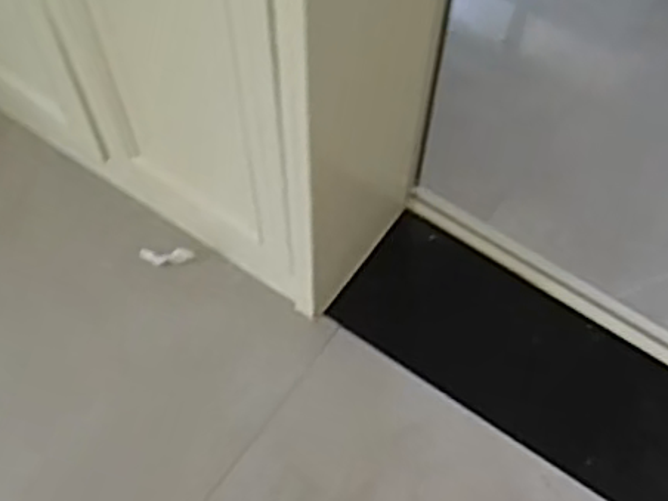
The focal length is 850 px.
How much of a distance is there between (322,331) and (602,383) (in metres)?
0.445

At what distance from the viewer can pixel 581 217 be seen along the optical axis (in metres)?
1.417

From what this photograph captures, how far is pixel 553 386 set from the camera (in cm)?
132.9

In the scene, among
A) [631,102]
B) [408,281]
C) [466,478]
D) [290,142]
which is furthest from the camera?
[631,102]

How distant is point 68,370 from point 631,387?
88.0 centimetres

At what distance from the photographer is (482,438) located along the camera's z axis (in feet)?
4.260

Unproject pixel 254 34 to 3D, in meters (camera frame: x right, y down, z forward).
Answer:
(-0.078, -0.212, 0.834)

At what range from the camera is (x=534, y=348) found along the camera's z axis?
1348 millimetres

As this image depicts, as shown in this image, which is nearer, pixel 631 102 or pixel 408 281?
pixel 408 281

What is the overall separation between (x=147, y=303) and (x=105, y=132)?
0.283 meters

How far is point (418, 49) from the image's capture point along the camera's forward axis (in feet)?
3.581

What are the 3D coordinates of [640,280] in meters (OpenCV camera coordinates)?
(0.497, 0.048, 1.382)

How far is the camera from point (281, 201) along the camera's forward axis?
3.631 feet

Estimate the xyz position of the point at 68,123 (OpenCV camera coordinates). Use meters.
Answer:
(-0.434, -0.208, 1.387)

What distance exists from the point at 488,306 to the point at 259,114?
0.587 m

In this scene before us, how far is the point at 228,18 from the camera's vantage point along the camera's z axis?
0.836 metres

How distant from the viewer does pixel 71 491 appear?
1.236 meters

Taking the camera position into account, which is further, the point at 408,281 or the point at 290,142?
the point at 408,281

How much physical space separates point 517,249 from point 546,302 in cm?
10.1

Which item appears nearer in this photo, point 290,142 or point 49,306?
point 290,142

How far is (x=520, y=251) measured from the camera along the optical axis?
141.4 centimetres

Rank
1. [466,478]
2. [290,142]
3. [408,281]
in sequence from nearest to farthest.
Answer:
[290,142] < [466,478] < [408,281]

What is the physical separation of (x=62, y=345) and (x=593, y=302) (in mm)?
851
